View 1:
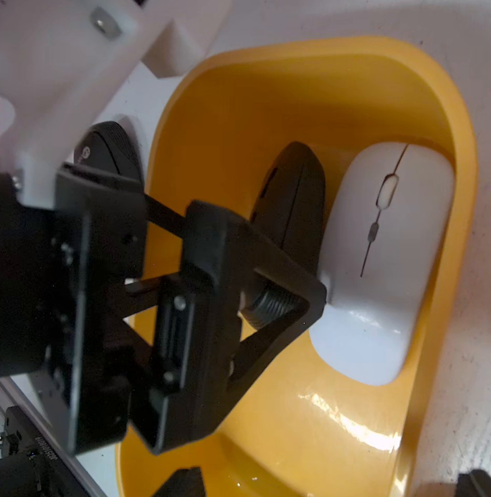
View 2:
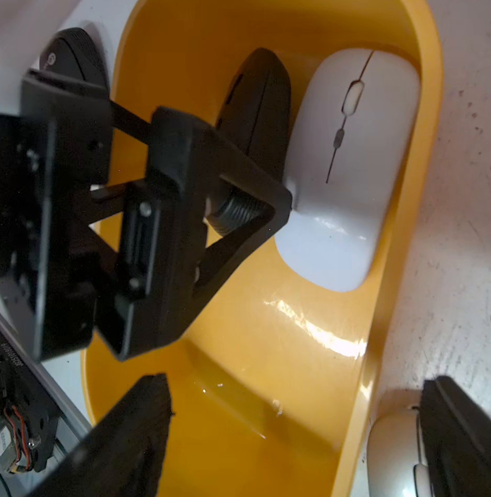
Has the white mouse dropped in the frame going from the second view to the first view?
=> Yes
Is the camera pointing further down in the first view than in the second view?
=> No
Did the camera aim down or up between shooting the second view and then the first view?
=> Up
